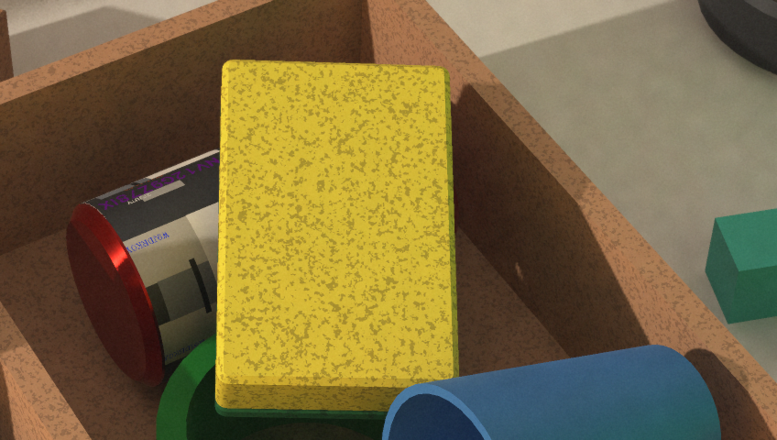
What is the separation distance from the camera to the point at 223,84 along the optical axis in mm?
760

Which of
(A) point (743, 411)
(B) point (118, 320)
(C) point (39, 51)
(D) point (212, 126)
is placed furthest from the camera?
(C) point (39, 51)

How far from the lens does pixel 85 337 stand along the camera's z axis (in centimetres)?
82.4

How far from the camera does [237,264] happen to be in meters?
0.730

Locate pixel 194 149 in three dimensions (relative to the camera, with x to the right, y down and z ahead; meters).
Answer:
(-0.071, -0.026, 0.869)

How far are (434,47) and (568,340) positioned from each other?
0.112 m

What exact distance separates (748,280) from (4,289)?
0.261m

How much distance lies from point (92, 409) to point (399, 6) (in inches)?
7.00

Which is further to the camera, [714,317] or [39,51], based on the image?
[39,51]

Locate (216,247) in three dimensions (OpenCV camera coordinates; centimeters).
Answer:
(-5.6, 0.9, 77.4)

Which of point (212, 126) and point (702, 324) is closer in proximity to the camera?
point (702, 324)

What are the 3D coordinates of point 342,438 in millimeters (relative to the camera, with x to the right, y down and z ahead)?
(-16, 73, 798)

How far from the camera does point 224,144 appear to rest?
2.458 feet

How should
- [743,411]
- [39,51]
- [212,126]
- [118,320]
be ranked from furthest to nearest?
1. [39,51]
2. [212,126]
3. [118,320]
4. [743,411]

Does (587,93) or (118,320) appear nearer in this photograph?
(118,320)

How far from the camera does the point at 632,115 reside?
0.912 m

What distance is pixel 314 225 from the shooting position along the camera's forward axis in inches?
29.06

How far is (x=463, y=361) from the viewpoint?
2.698 feet

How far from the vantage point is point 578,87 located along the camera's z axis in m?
0.922

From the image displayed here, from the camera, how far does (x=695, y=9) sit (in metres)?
0.955

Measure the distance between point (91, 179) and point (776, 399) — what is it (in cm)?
26.7

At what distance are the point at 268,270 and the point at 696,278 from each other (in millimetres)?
195

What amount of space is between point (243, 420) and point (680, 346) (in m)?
0.148
